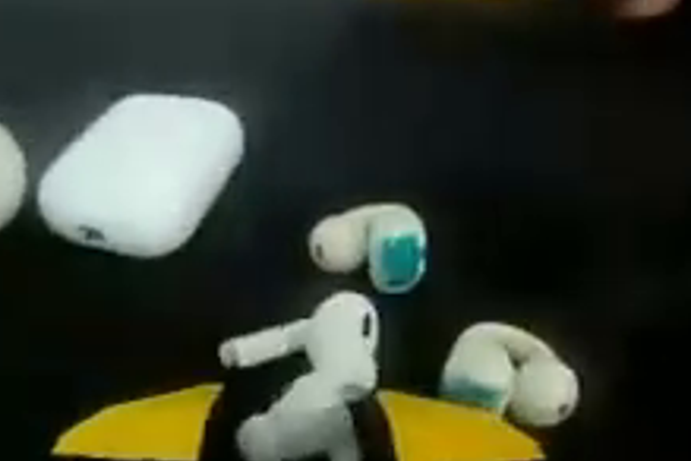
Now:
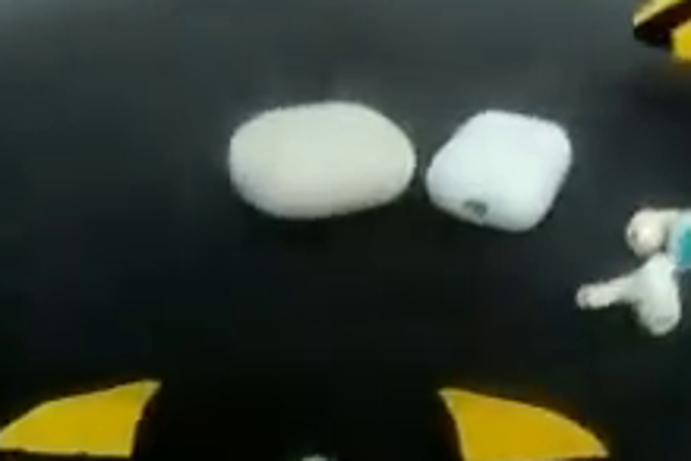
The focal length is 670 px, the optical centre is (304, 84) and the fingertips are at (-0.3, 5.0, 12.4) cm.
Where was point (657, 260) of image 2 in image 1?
[346, 292]
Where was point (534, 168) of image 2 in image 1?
[177, 170]
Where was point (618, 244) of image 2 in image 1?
[300, 263]
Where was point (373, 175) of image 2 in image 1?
out of view
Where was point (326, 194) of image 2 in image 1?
out of view
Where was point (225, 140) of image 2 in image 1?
out of view
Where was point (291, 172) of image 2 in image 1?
out of view
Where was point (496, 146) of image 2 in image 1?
[130, 145]
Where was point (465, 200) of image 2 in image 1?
[79, 224]
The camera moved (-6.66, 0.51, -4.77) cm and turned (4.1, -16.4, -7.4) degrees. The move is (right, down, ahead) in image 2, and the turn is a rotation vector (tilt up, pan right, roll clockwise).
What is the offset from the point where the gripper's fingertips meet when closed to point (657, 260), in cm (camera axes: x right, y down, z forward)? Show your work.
In image 1: (346, 292)
Lens distortion: too large to triangulate
Estimated depth ~ 17.4 cm
Right of the camera ~ 10.5 cm
Down from the camera ~ 5.2 cm
From the fingertips = (right, down, depth) - fingertips = (10.5, 5.2, 17.4) - (-0.3, 5.0, 12.4) = (10.8, 0.2, 5.0) cm
Would closing now pinch that exact spot? no
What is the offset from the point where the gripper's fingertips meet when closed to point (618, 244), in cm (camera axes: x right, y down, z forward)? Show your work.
In image 1: (300, 263)
Lens distortion: too large to triangulate
Estimated depth ~ 20.2 cm
Right of the camera ~ 10.5 cm
Down from the camera ~ 5.3 cm
From the fingertips = (right, down, depth) - fingertips = (10.5, 5.3, 20.2) - (-0.3, 5.0, 12.4) = (10.8, 0.3, 7.8) cm
Would closing now pinch that exact spot? no
